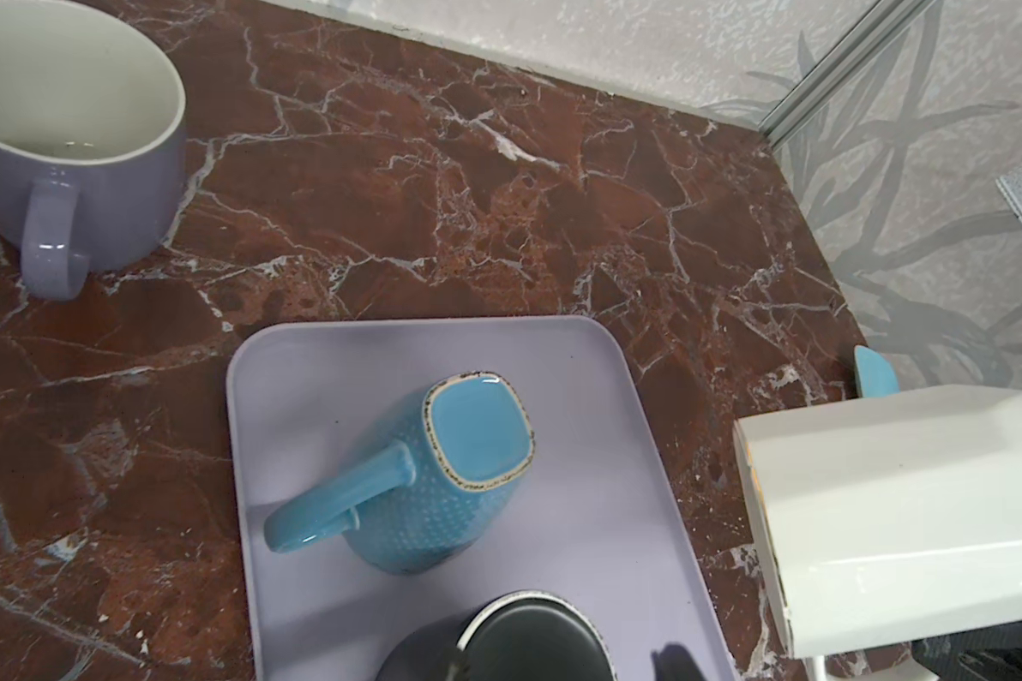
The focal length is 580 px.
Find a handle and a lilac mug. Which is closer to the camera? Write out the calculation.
Handle: pixel (318, 515), depth: about 24.3 cm
Lilac mug: pixel (55, 90), depth: about 28.9 cm
Comparison: 24.3 < 28.9
Answer: handle
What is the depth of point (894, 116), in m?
0.72
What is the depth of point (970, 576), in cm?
18.2
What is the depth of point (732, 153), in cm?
71.8
